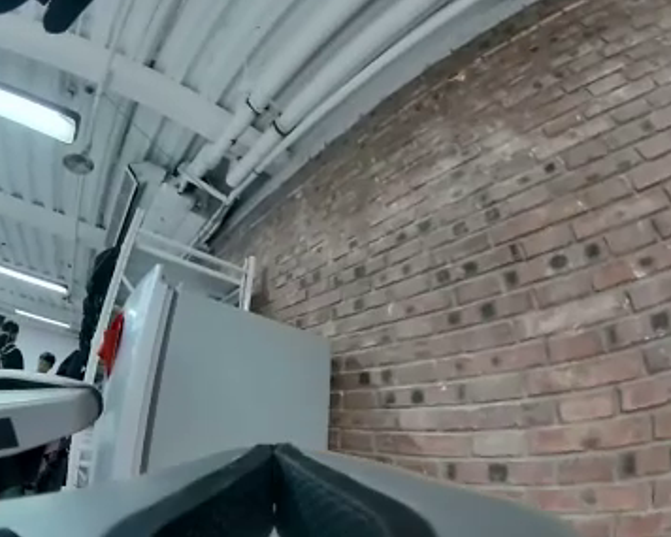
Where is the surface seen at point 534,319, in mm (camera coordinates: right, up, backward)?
(440, -99, -577)

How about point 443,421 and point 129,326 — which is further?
point 443,421

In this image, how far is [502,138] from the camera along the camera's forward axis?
0.79 meters

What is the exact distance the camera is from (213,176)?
1.72m

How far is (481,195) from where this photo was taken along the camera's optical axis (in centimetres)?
77.9

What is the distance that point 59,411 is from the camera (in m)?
0.10

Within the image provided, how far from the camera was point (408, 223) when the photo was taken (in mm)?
924

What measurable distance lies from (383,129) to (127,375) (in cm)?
126.6

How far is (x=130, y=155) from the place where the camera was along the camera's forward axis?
1.78 m

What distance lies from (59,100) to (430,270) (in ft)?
7.85

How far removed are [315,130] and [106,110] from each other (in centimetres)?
144.9

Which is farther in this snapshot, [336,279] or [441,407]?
[336,279]

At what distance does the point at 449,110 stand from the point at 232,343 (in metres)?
1.05

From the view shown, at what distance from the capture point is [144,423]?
38.5cm

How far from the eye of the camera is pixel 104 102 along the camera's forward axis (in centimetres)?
137.8

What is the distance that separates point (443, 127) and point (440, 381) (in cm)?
82.8

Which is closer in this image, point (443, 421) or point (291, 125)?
point (443, 421)

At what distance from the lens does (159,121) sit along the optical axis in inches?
63.42

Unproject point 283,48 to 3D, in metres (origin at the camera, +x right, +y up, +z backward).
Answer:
(-0.223, 1.193, -1.334)

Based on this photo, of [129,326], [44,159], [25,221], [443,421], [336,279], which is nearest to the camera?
[129,326]

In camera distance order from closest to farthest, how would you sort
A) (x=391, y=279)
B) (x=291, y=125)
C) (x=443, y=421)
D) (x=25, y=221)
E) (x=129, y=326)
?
(x=129, y=326), (x=443, y=421), (x=391, y=279), (x=291, y=125), (x=25, y=221)

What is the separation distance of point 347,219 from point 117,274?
927 millimetres

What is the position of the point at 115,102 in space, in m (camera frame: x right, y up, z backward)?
(-1.371, 1.164, -1.406)
